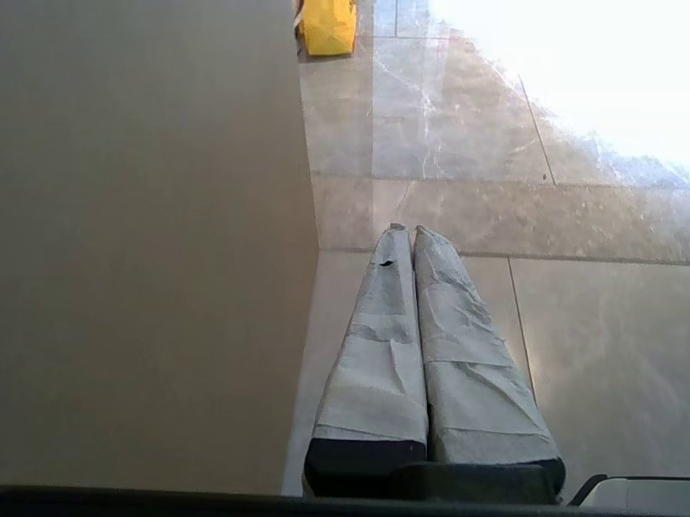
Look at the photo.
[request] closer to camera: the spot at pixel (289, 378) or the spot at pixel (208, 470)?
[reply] the spot at pixel (208, 470)
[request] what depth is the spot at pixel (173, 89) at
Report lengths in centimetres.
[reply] around 31.4 cm
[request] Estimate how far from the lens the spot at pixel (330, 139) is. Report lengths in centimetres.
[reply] around 133.8 cm
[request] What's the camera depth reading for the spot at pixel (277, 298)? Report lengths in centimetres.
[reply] around 64.7 cm
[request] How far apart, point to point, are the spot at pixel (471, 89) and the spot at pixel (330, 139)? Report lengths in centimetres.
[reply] around 52.6 cm
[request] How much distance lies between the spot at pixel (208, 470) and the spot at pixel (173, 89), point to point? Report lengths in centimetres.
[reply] around 30.4 cm
